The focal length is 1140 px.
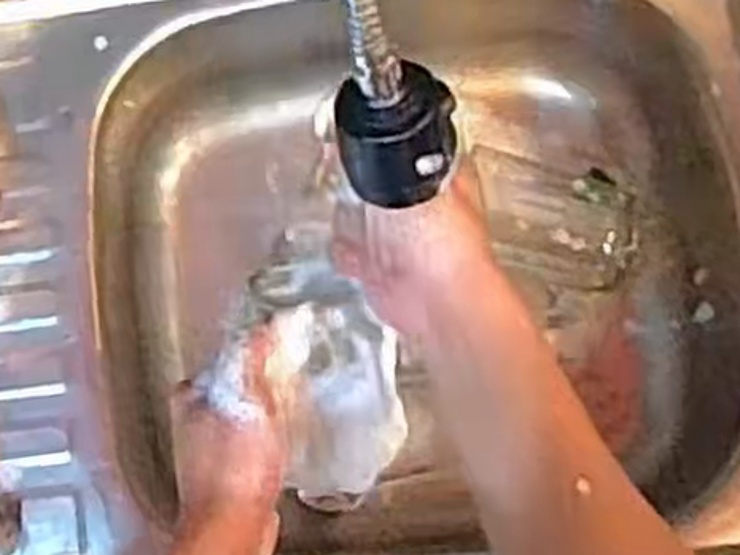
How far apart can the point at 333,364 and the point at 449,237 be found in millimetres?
105

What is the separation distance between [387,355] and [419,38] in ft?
0.956

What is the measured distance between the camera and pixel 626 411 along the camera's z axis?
765mm

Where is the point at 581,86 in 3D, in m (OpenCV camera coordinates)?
(0.139, -0.126, 0.791)

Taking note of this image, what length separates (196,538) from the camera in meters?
0.504

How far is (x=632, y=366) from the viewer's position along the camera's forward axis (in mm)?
768

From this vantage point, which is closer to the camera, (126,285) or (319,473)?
(319,473)

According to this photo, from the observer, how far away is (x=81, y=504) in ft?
2.057

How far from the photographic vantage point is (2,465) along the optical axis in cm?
62.4

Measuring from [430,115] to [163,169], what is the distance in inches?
13.89

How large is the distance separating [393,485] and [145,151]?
0.895ft

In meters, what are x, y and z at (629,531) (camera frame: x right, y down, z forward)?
(0.103, 0.102, 0.464)

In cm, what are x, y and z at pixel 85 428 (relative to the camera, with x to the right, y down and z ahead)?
(-16.5, 8.8, 64.2)

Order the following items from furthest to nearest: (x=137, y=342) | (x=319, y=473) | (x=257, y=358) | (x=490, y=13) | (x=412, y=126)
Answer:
(x=490, y=13), (x=137, y=342), (x=319, y=473), (x=257, y=358), (x=412, y=126)

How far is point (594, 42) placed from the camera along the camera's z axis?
788 millimetres

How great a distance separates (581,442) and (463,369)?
0.066 m

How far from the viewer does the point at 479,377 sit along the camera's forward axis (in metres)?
0.514

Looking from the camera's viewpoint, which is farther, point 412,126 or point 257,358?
point 257,358

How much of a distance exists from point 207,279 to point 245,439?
289 millimetres

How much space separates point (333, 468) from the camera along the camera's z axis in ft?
1.988

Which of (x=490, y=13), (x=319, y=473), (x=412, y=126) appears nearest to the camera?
(x=412, y=126)

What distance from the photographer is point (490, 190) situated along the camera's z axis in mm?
763
